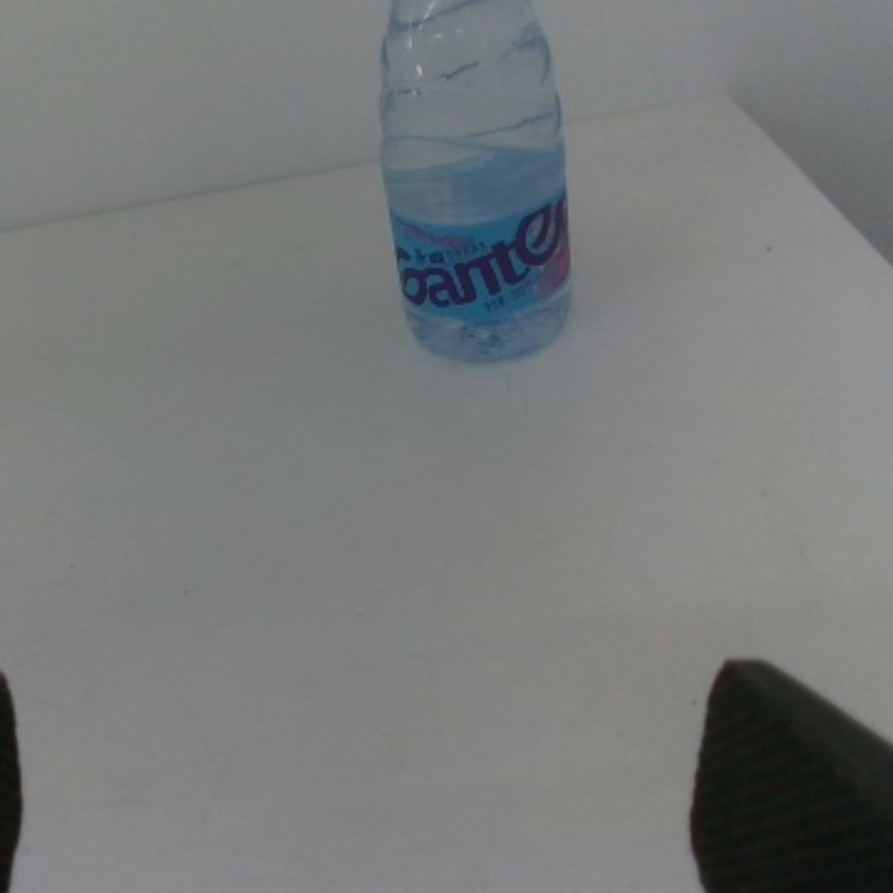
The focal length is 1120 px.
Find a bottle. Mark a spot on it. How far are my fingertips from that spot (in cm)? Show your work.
Where the fingertips would meet: pixel (361, 744), depth: about 11.9 cm
Bottle: pixel (472, 110), depth: about 37.3 cm
Forward = object depth - fingertip depth = 37.3 - 11.9 = 25.4 cm
Right of the fingertips: about 5.1 cm
Down from the fingertips: about -14.3 cm
Distance = sqrt(forward^2 + right^2 + down^2) = sqrt(25.4^2 + 5.1^2 + (-14.3)^2) = 29.6 cm
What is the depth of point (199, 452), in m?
0.421
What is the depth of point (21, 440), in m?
0.448
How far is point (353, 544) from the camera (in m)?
0.363
